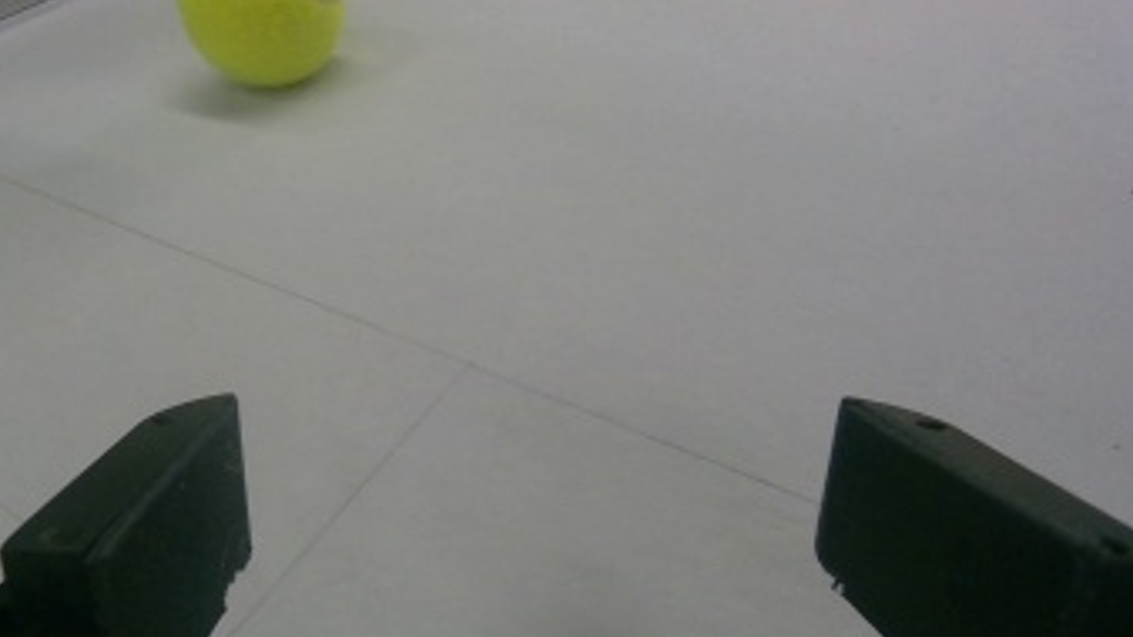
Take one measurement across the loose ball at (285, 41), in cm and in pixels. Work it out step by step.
Physical size ≈ 5.8 cm
Opposite edges: (192, 41), (340, 41)
Apparent size = 340 - 192 = 148 px
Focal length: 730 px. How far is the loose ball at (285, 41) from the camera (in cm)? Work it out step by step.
Distance from the camera = focal length * physical size / apparent size = 730 * 5.8 / 148 = 28.6 cm
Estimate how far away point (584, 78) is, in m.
0.289
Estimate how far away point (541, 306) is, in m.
0.199
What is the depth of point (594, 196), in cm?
23.3
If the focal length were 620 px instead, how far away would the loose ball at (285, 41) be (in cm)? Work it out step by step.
Distance from the camera = focal length * physical size / apparent size = 620 * 5.8 / 148 = 24.3 cm
